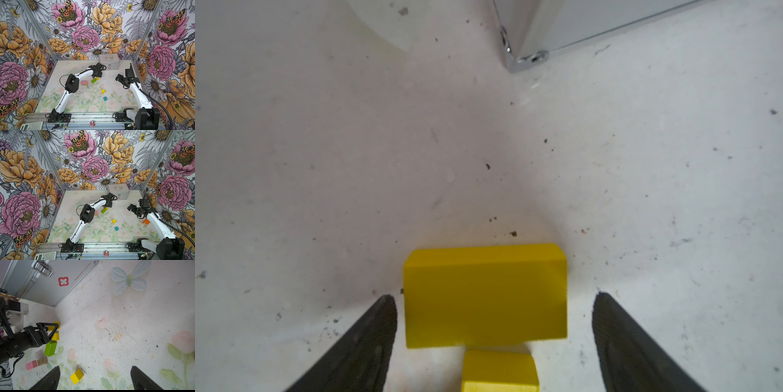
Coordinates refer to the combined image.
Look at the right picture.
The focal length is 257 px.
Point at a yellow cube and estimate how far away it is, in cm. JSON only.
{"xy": [500, 374], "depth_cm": 10.0}
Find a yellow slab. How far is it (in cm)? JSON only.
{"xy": [485, 300], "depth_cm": 9.5}
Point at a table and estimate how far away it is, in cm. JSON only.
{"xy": [298, 142], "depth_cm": 10.3}
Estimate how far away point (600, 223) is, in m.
0.111
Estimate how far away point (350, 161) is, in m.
0.104
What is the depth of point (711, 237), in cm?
11.5
